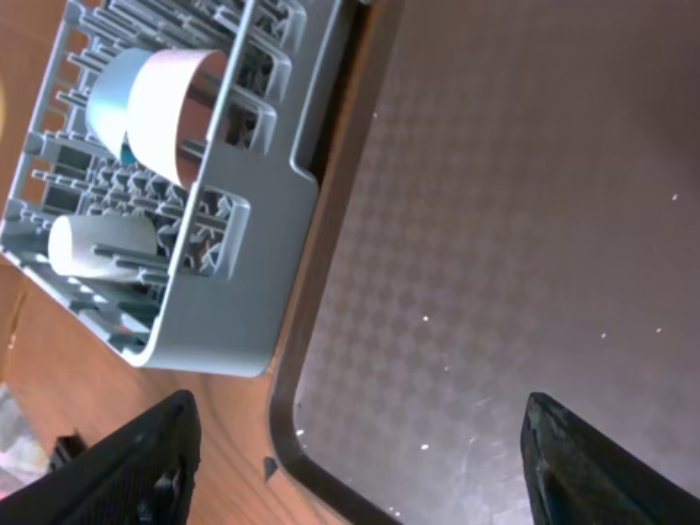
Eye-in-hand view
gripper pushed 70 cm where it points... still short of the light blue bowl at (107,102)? No
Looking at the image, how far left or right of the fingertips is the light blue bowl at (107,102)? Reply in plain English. The lateral shift required before the jaws line up with the light blue bowl at (107,102) is 22.7 cm left.
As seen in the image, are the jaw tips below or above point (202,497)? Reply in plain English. The jaw tips appear above point (202,497) in the image.
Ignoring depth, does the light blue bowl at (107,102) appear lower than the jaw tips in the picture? No.
